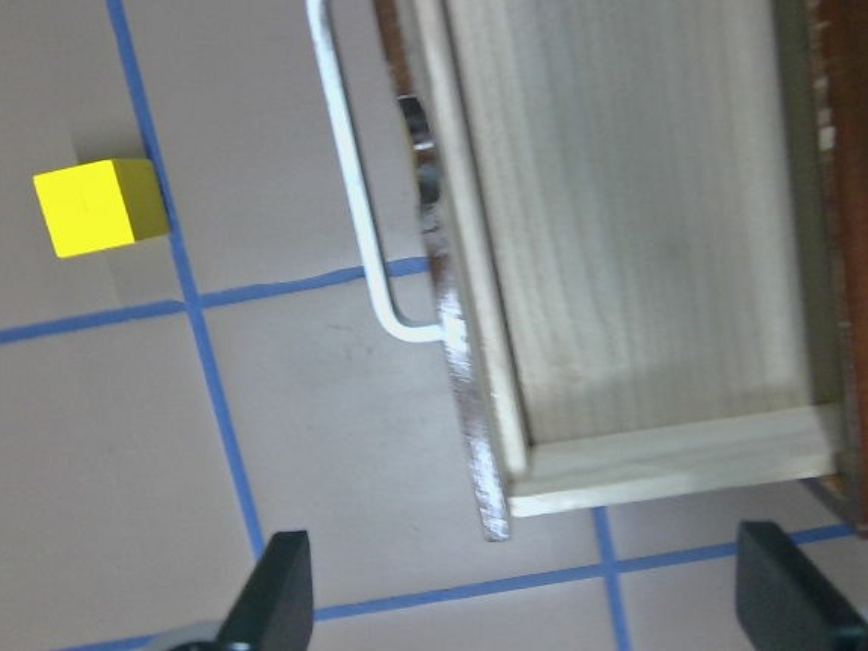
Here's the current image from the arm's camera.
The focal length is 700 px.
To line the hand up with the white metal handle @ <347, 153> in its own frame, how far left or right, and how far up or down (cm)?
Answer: left by 8.8 cm, up by 11.2 cm
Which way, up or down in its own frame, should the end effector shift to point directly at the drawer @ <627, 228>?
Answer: up
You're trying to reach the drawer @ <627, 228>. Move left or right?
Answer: right
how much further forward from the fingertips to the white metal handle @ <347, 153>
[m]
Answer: ~0.294 m
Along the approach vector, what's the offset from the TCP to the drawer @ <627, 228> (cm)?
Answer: ~18.2 cm
